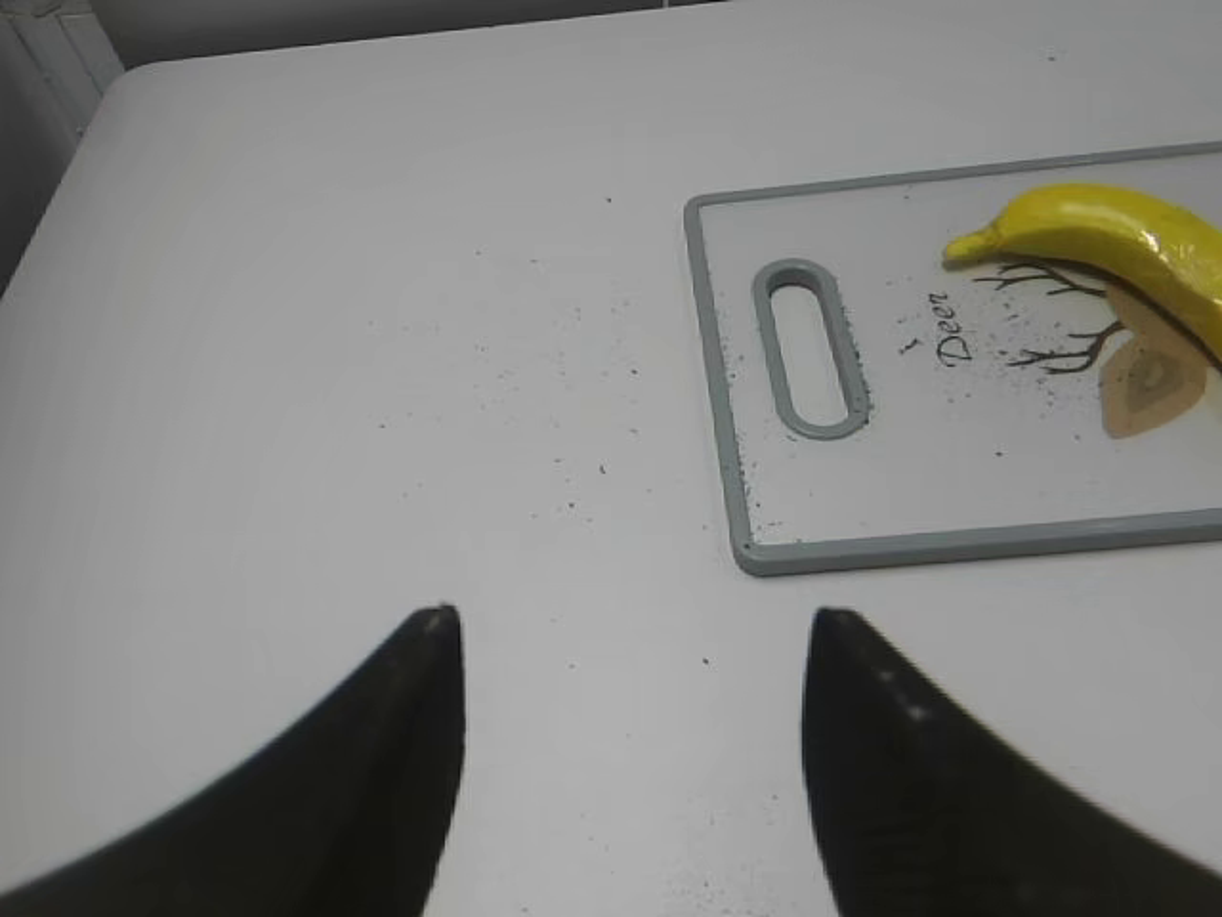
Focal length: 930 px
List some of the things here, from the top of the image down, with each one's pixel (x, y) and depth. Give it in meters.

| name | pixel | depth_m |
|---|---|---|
| yellow banana | [1171, 255] | 0.405 |
| white cutting board | [965, 451] | 0.389 |

